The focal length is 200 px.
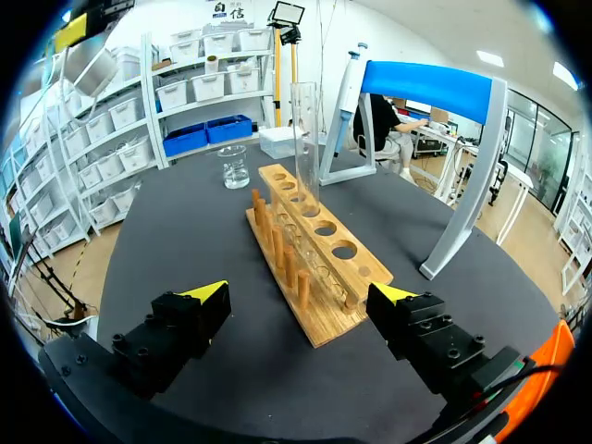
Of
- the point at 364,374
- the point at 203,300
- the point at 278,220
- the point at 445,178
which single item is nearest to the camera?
the point at 203,300

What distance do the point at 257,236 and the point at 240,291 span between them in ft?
0.292

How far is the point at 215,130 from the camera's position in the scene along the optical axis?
1.481 metres

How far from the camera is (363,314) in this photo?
0.176 m

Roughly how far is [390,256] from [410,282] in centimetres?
5.0

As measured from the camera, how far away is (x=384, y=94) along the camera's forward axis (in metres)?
0.248

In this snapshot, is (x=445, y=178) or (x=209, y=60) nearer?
(x=209, y=60)

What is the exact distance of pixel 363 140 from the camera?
1630 mm

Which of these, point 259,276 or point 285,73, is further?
point 285,73

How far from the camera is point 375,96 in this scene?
1.399 m

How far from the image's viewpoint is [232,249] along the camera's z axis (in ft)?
0.898

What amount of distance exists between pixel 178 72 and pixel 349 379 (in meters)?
2.322

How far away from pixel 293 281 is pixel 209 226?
19.7 cm

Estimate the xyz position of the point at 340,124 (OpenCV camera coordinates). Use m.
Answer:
(0.073, -0.164, 0.317)

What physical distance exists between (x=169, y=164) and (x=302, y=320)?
6.342 feet

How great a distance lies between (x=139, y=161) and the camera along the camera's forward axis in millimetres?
1239

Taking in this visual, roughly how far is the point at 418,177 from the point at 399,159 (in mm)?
691

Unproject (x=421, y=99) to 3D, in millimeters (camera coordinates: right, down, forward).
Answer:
(166, -159, 193)

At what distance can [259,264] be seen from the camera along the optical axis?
0.253 m

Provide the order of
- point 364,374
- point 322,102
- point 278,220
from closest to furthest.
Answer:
point 364,374
point 278,220
point 322,102

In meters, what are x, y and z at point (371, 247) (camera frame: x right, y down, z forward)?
(0.104, 0.046, 0.269)

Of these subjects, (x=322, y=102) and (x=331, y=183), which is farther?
(x=322, y=102)

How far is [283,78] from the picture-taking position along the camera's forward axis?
190.2 cm
